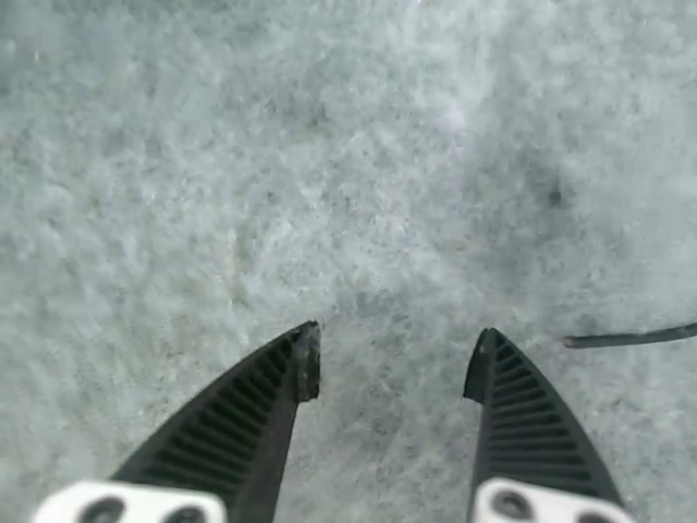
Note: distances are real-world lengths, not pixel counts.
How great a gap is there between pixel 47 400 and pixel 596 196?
0.566 feet

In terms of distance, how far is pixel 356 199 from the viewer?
0.14 m

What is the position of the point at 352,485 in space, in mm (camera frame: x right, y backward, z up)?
(-2, -154, -70)

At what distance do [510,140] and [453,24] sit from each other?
3.7 cm

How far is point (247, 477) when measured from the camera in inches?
3.18

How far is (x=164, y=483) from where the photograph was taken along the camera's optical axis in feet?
0.25

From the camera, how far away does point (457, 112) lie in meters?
0.15

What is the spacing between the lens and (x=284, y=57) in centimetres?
13.4

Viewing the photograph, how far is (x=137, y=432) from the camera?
0.14 metres

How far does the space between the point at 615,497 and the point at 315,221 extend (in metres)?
0.10

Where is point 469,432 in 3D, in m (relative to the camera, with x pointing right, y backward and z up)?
(0.036, -0.160, -0.055)

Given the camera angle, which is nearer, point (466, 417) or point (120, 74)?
point (120, 74)

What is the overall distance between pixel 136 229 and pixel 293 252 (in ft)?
0.14

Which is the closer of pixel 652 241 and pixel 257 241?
pixel 257 241

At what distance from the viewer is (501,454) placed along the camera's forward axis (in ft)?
0.29

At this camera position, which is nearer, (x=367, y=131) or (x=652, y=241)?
(x=367, y=131)

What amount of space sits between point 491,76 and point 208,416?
121 mm

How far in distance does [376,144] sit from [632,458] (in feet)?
0.47

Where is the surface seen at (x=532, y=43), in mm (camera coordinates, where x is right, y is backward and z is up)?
(52, -148, 66)

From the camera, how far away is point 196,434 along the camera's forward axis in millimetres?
87

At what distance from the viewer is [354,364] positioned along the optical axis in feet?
0.49
